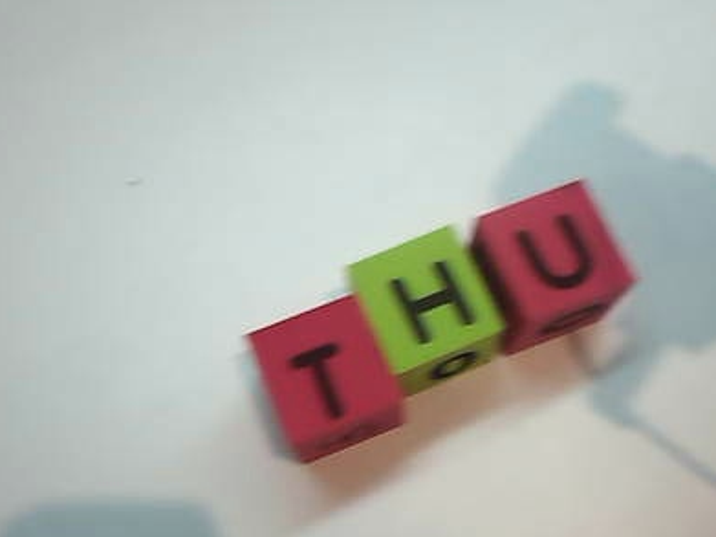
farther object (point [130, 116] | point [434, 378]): Point [130, 116].
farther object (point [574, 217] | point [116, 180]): Point [116, 180].
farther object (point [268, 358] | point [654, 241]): Point [654, 241].
